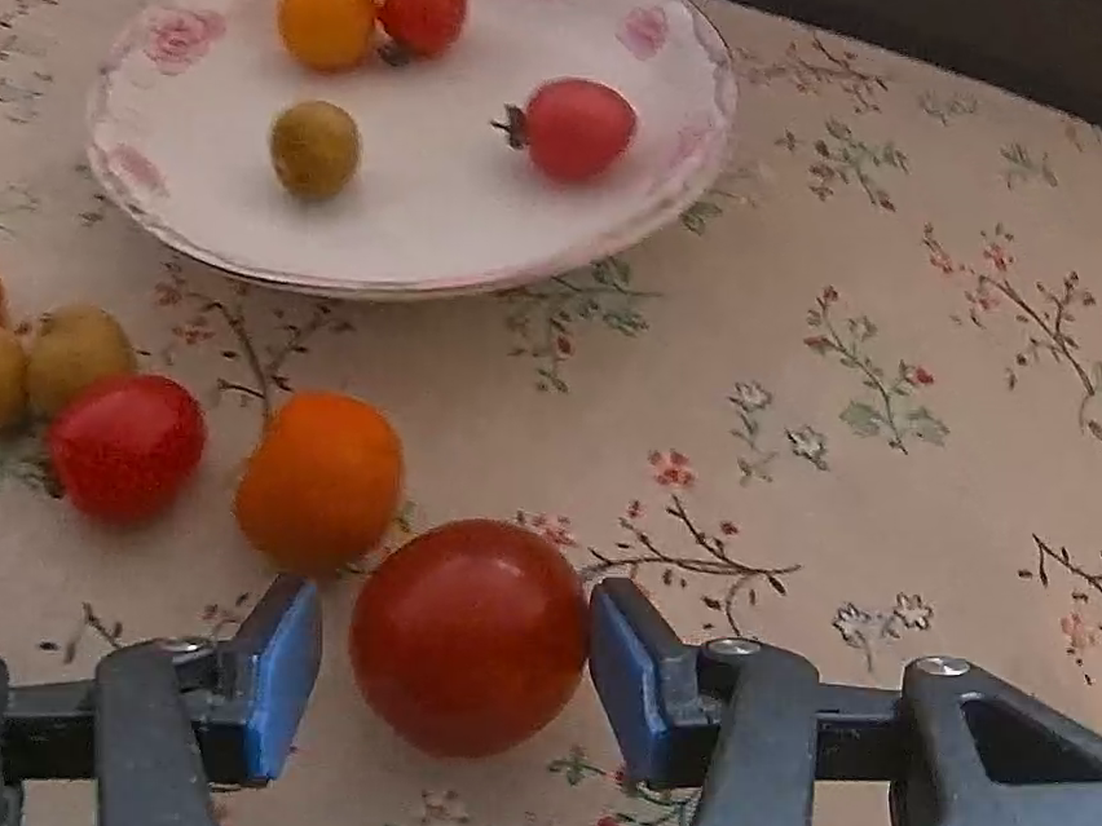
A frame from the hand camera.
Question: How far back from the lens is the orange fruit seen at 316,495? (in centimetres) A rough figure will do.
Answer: Roughly 18 cm from the viewpoint.

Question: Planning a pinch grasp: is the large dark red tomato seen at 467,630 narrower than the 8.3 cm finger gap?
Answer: yes

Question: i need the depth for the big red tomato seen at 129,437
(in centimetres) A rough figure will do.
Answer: Roughly 19 cm.

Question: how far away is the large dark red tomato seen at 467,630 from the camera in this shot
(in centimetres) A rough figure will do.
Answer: Roughly 13 cm from the viewpoint.

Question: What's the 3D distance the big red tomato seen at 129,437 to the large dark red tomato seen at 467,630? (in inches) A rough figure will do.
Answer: Roughly 4 in.

